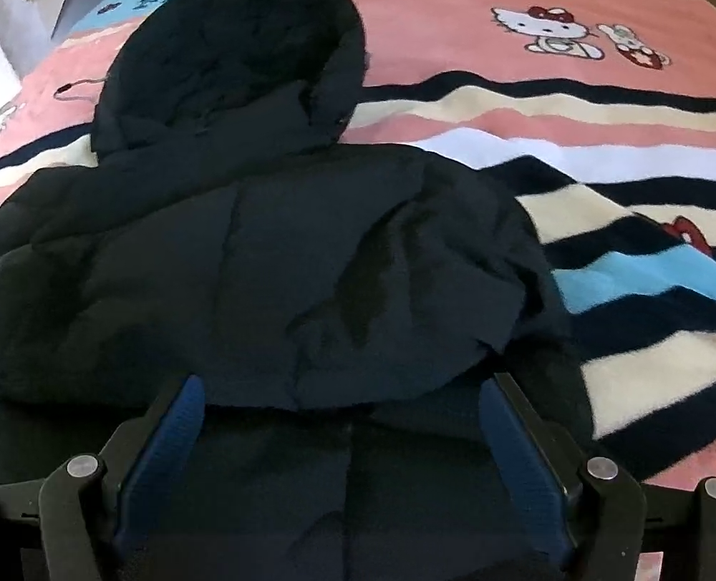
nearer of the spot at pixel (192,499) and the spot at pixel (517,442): spot at pixel (517,442)
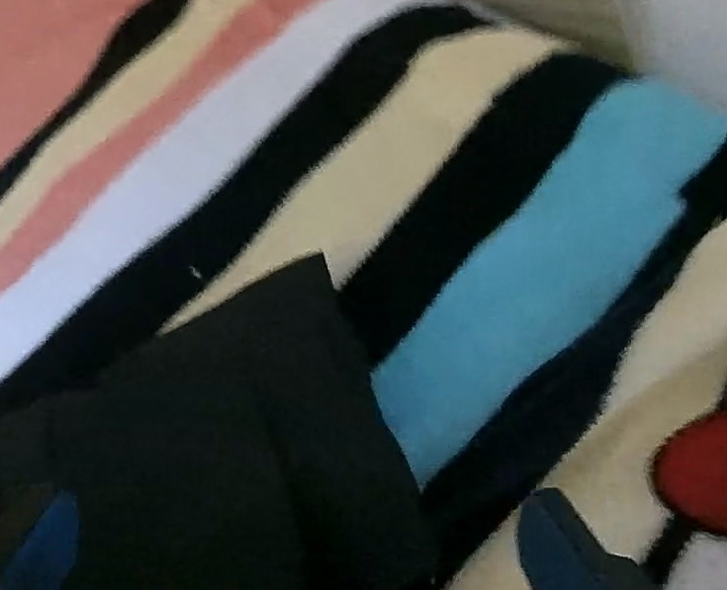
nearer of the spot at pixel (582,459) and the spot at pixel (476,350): spot at pixel (582,459)
